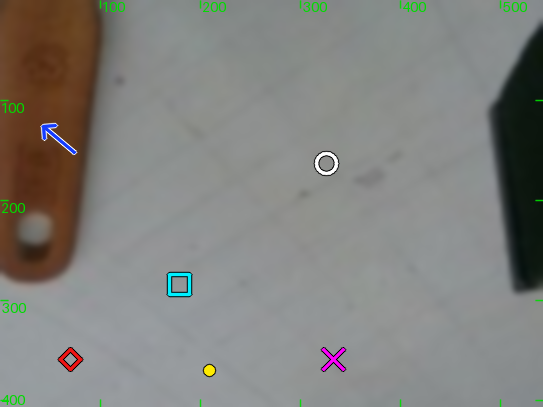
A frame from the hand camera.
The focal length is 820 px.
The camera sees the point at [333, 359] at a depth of twelve inches.
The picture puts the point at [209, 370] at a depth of twelve inches.
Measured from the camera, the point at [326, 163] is ten inches away.
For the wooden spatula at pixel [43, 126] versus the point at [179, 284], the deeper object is the point at [179, 284].
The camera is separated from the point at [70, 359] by eleven inches.
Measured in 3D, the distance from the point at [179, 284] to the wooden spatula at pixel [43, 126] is three inches.
